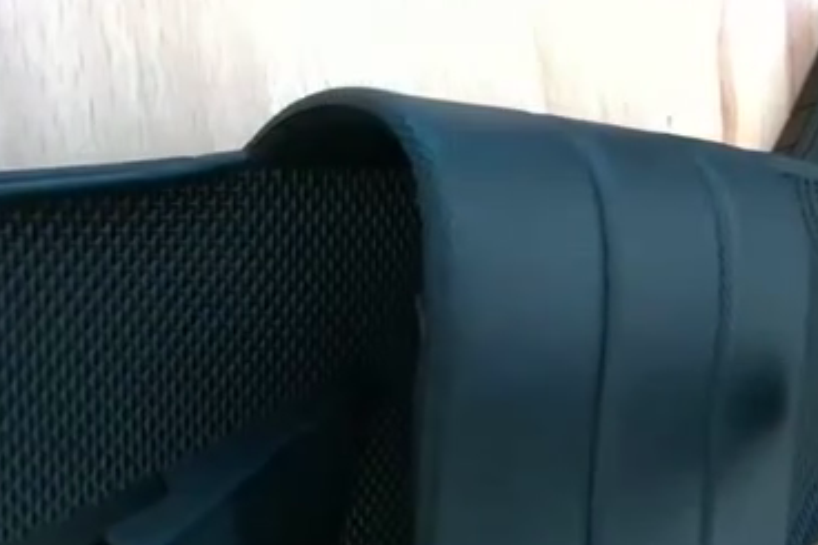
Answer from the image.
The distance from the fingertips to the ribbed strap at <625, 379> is 1.2 centimeters.
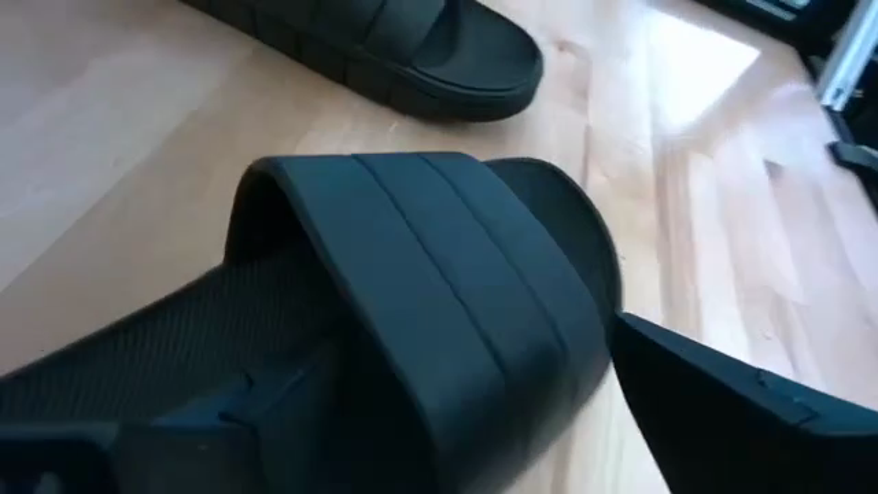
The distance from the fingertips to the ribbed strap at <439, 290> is 1.5 centimeters.
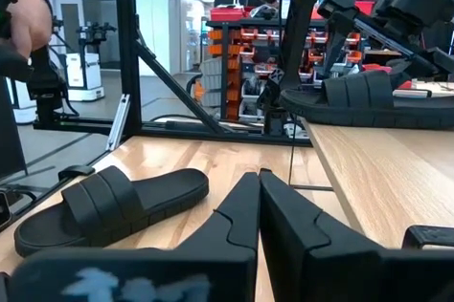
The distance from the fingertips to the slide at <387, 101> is 30.6 centimeters.
